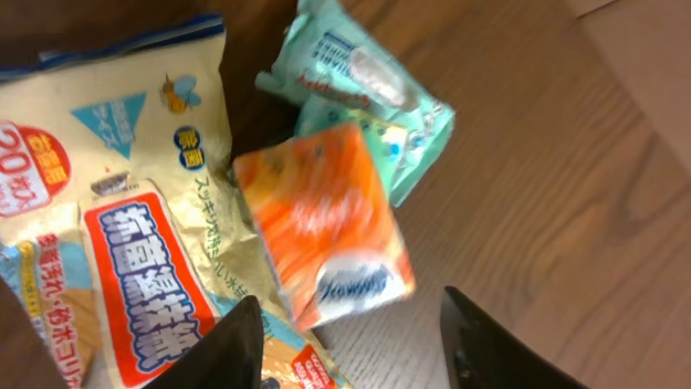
Is the surface at (431, 243) more than 4.5 inches from where the picture was taken? Answer: yep
Is the orange packet seen at (323, 227) more than 10 inches from where the picture was taken? Answer: nope
Is the surface at (64, 46) more than 10 inches from where the picture was taken? Answer: nope
Is the surface at (79, 224) more than 3 inches from where the picture was taken? Answer: yep
Is the surface at (303, 355) more than 15 inches from where the picture was taken? Answer: nope
